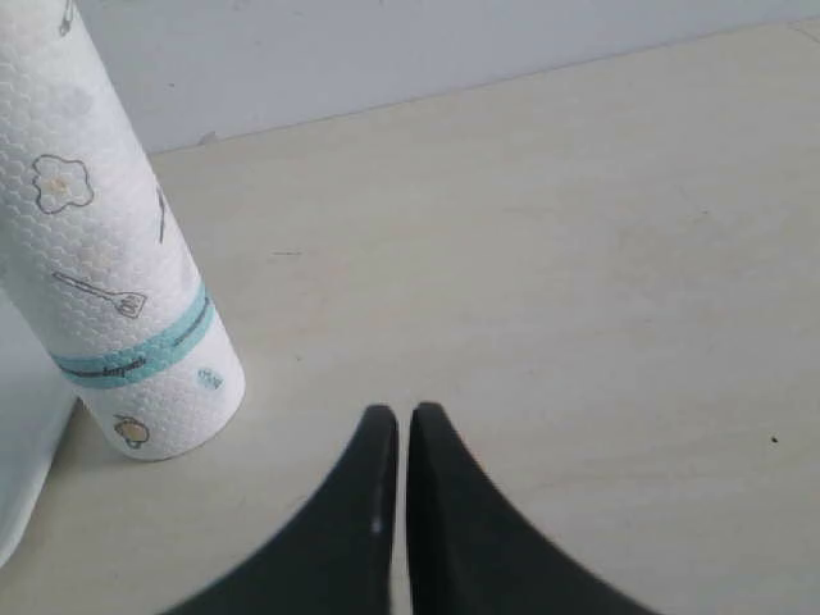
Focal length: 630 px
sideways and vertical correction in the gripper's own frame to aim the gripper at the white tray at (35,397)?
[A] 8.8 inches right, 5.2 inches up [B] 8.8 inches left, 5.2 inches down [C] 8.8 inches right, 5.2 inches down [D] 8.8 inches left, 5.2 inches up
[B]
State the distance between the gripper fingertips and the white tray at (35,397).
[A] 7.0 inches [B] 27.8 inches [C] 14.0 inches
[C]
